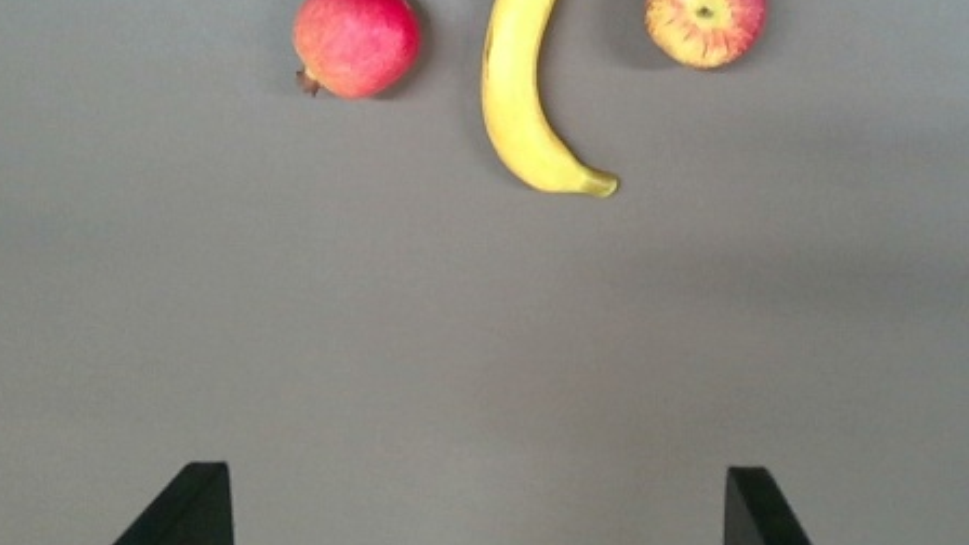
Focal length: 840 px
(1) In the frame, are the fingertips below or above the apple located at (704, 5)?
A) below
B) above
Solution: A
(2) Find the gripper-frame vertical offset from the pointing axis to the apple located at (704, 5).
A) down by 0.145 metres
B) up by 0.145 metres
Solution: B
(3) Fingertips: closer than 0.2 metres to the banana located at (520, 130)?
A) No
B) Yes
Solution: A
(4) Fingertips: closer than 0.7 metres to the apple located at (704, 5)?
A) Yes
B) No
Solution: A
